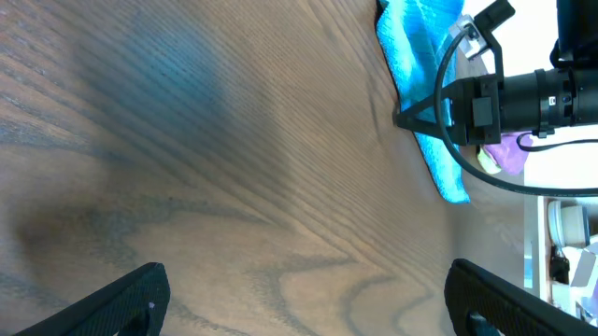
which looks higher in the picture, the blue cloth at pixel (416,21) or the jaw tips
the blue cloth at pixel (416,21)

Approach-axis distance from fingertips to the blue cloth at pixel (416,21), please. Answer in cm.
32.0 centimeters

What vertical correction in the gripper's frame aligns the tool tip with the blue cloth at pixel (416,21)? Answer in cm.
up 7.1 centimeters

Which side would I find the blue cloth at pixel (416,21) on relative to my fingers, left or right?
right

